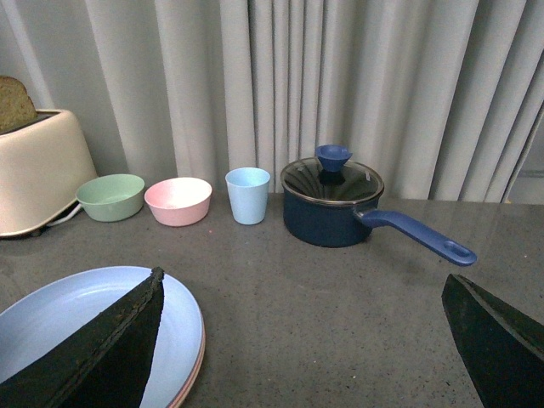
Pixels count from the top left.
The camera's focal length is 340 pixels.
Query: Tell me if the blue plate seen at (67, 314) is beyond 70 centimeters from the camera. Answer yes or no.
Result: no
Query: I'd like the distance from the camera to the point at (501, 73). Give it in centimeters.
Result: ~56.7 centimeters
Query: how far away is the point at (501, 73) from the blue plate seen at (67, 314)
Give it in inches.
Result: ~29.4 inches
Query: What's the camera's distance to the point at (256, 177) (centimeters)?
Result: ~65.1 centimeters
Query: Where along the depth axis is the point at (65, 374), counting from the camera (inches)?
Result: ~2.4 inches
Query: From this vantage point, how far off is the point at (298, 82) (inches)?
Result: ~23.9 inches
